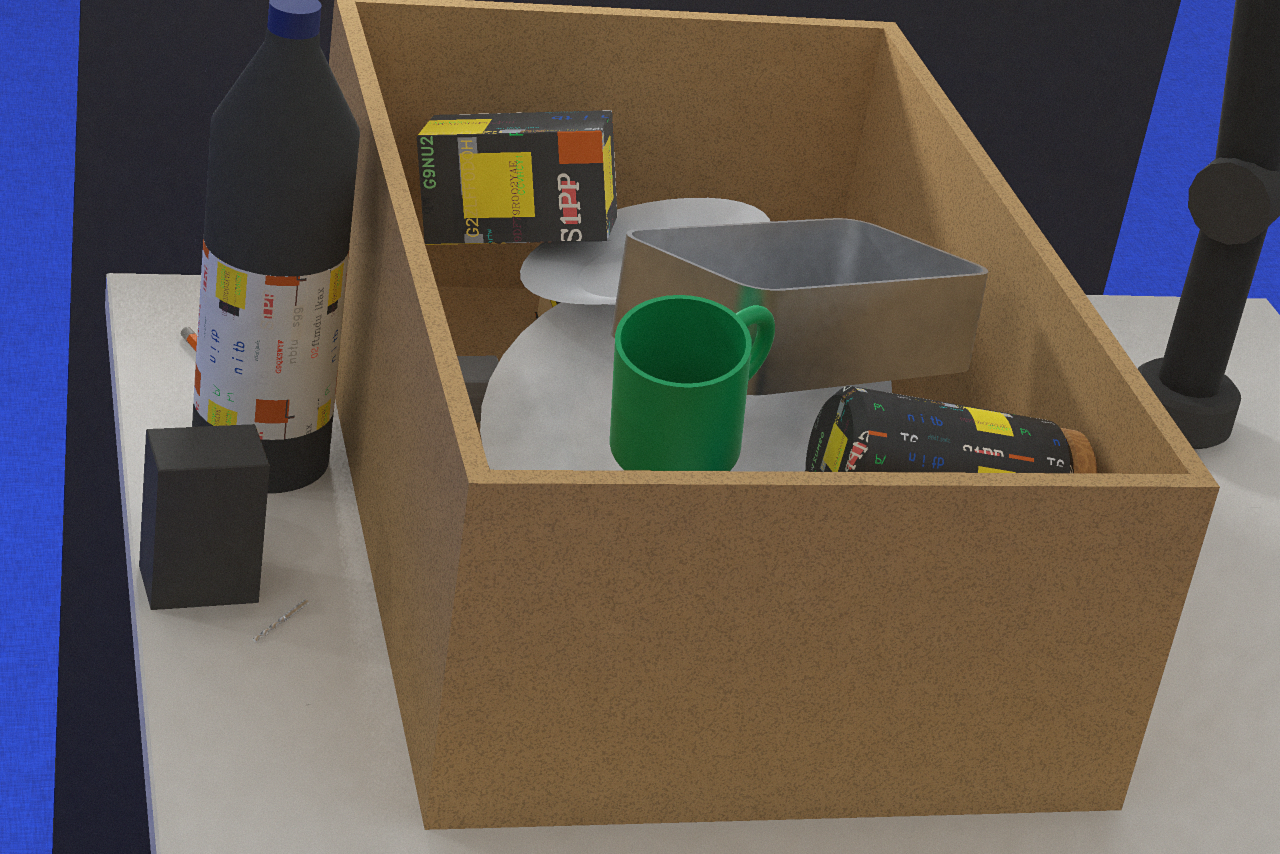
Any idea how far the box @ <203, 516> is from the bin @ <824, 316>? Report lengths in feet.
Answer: 1.2
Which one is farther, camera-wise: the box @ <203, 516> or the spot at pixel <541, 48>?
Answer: spot at pixel <541, 48>
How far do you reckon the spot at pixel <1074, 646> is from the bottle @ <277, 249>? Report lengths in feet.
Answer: 1.7
